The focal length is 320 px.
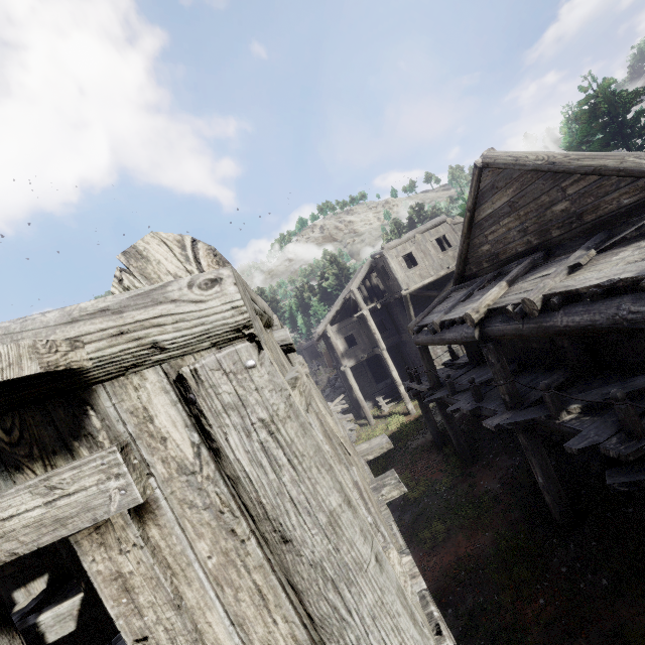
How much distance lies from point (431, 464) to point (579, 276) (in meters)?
11.1

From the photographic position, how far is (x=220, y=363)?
49.4 inches

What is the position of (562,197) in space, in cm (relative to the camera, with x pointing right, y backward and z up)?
(539, -723, 281)

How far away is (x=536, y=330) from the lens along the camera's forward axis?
640 cm

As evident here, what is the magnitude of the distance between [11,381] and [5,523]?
513 mm

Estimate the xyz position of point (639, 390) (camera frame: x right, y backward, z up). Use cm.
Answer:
(603, -614, -129)

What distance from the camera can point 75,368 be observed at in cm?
118

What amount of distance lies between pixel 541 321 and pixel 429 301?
614 inches

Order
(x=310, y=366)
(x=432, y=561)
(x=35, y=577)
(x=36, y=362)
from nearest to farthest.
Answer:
(x=36, y=362) → (x=35, y=577) → (x=432, y=561) → (x=310, y=366)

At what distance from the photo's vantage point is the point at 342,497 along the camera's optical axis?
1.36 m

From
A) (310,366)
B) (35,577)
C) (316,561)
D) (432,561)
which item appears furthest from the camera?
(310,366)

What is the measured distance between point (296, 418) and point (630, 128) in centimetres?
3680

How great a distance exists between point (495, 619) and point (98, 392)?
9764 millimetres

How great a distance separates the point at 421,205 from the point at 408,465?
66.8 meters

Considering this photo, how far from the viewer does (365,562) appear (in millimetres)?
1292

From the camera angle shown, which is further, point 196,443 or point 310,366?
point 310,366

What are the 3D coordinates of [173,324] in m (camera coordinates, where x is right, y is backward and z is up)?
(-0.59, -1.28, -0.01)

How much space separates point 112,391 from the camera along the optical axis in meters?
1.30

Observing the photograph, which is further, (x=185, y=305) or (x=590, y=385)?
(x=590, y=385)

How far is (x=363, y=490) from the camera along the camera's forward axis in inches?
105

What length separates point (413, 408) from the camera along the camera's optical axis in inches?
819

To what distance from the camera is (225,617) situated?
126 cm

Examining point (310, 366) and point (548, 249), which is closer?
point (548, 249)
